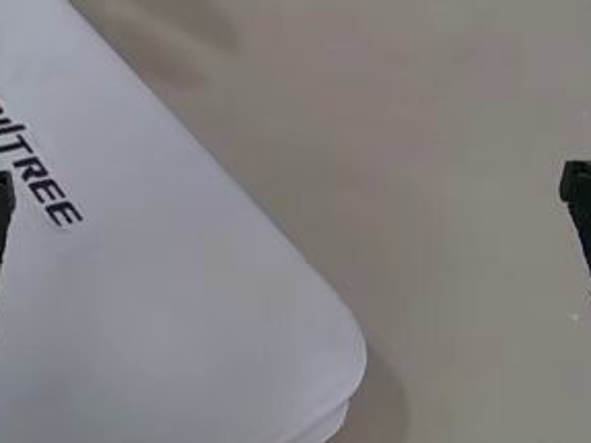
Query: Which is farther away in this picture, pixel (213, 248) or pixel (221, 15)?
A: pixel (221, 15)
B: pixel (213, 248)
Result: A
Query: The case located at (54, 235) — depth?
A: 3.9 inches
B: 7.2 inches
C: 13.2 inches
D: 2.2 inches
Result: B
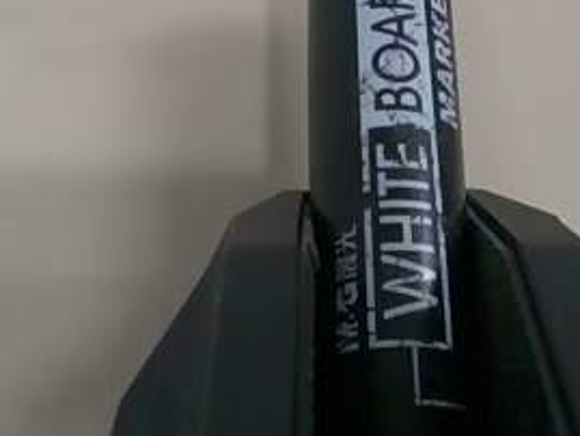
Query: Which is farther away in this picture, pixel (565, 368) or the red marker located at (382, 100)?
A: the red marker located at (382, 100)
B: pixel (565, 368)
Result: A
Query: Pixel (266, 240) — depth?
A: 1.9 inches
B: 3.3 inches
Result: B
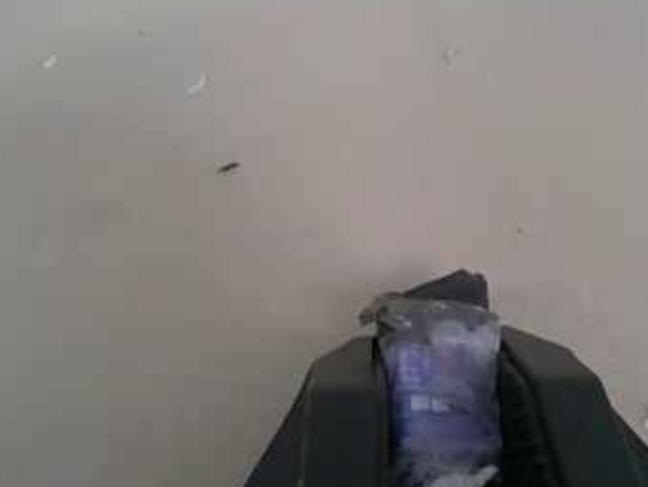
Query: Which is farther away in this picture, pixel (205, 169) or the crumpled bluish scrap located at (436, 406)?
A: the crumpled bluish scrap located at (436, 406)
B: pixel (205, 169)
Result: B
Query: Pixel (491, 468) — depth?
A: 3.0 inches
B: 1.9 inches
Result: A
